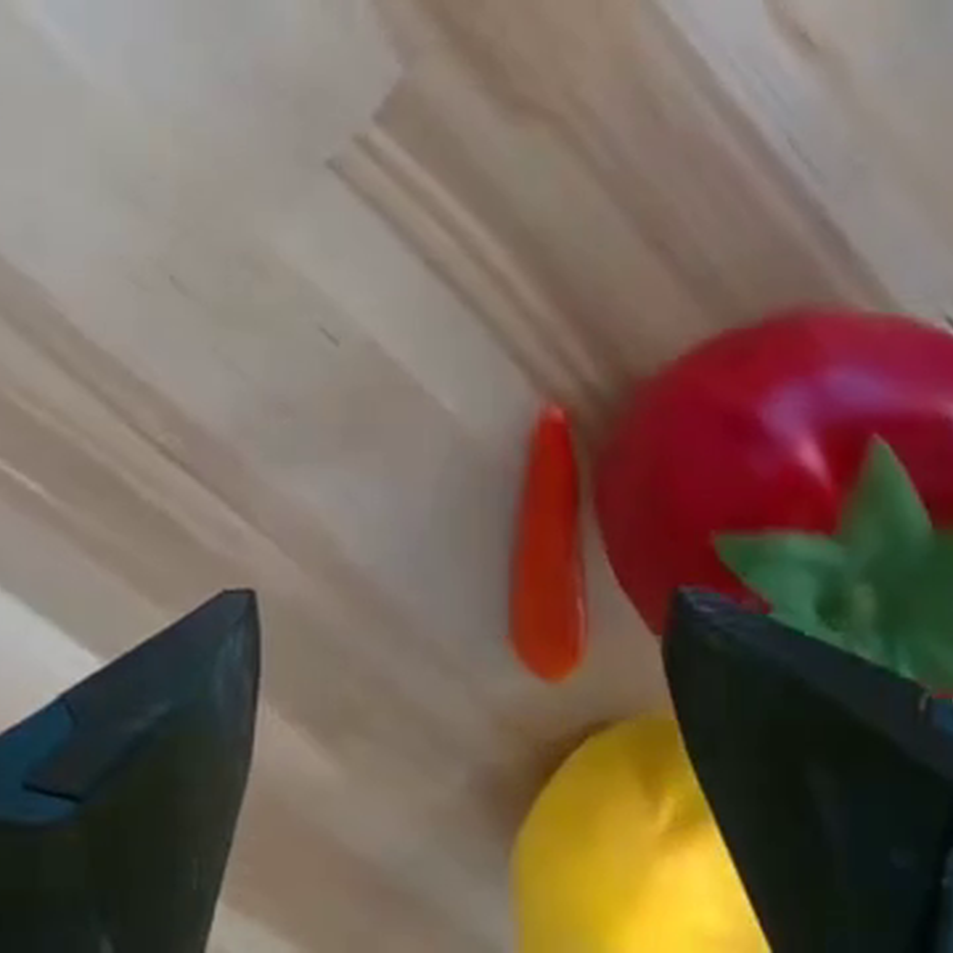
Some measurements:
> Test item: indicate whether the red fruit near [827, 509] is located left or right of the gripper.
right
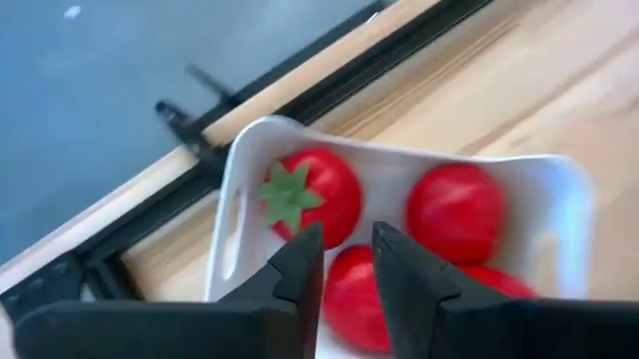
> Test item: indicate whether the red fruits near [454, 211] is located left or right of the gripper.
right
